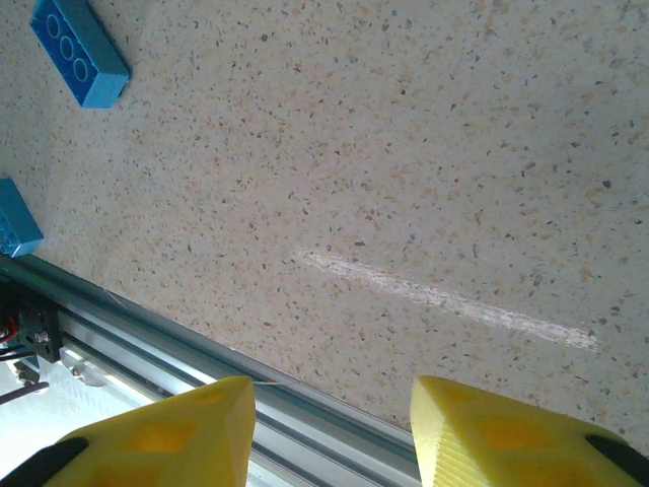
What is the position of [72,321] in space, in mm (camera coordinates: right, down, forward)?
(-243, 70, 376)

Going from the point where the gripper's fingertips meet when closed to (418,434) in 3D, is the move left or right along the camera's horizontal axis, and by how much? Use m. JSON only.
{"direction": "right", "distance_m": 0.019}

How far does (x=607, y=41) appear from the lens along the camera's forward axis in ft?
0.43

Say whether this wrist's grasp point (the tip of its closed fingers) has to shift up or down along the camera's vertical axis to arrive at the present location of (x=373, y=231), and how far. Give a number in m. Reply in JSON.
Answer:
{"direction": "up", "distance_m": 0.042}

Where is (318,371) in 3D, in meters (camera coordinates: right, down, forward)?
(-0.004, 0.073, 0.234)

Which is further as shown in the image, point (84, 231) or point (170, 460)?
point (84, 231)

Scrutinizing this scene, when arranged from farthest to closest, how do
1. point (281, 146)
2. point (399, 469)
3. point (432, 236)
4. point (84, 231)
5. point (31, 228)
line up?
point (31, 228)
point (84, 231)
point (399, 469)
point (281, 146)
point (432, 236)

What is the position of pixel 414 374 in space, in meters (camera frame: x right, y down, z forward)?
(0.045, 0.065, 0.202)

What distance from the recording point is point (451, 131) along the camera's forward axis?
0.16 metres

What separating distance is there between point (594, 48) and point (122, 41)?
24.9 centimetres

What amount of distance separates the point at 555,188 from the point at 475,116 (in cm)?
4.1

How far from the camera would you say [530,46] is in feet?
0.46

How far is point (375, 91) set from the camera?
0.17m

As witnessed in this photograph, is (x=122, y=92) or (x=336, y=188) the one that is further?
(x=122, y=92)

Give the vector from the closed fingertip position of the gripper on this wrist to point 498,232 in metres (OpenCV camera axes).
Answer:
(0.070, -0.041, 0.070)

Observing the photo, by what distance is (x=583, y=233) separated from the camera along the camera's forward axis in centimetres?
14.8

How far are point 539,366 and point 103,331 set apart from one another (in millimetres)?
350

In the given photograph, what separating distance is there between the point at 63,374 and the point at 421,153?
434 mm

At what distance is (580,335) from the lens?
158 millimetres

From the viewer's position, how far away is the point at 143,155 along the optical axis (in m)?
0.26

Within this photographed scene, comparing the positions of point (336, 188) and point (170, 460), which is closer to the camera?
point (170, 460)

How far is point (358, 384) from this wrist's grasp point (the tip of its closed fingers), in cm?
13.6

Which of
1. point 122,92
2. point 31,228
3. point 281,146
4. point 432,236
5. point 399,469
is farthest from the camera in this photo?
point 31,228

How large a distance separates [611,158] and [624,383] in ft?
0.29

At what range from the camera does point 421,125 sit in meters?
0.17

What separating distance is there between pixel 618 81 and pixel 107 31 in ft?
0.89

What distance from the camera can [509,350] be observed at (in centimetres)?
17.4
